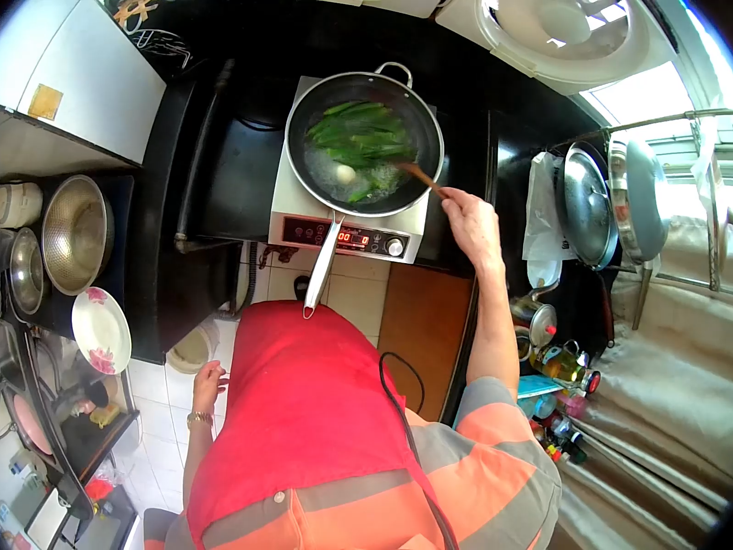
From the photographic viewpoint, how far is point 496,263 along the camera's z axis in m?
0.385

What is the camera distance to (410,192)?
0.622 metres

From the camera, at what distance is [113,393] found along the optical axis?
40.90 inches

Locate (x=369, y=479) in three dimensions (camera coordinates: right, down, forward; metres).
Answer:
(0.004, 0.166, 0.186)

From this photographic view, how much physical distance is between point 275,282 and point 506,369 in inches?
46.82

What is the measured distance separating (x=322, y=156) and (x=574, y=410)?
975 mm

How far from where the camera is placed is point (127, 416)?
1.116 m

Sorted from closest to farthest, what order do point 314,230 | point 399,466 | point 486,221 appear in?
point 399,466 → point 486,221 → point 314,230

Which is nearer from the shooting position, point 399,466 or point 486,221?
point 399,466

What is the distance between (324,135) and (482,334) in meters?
0.506

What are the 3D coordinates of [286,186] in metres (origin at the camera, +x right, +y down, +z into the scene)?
(-0.171, -0.191, 0.571)

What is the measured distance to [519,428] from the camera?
24.0cm

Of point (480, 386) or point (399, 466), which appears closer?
point (399, 466)

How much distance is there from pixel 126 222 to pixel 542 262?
41.34 inches

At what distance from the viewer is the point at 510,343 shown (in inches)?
15.25

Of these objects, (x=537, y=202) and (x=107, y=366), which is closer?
(x=107, y=366)

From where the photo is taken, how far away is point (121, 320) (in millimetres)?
420

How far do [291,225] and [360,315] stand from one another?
2.995ft

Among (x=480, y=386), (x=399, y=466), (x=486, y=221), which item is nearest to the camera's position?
(x=399, y=466)

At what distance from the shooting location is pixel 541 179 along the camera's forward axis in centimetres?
60.3

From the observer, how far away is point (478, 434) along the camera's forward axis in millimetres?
252

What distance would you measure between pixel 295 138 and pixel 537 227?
653mm

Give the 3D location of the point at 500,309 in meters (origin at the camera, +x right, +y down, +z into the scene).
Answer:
(0.201, 0.049, 0.384)
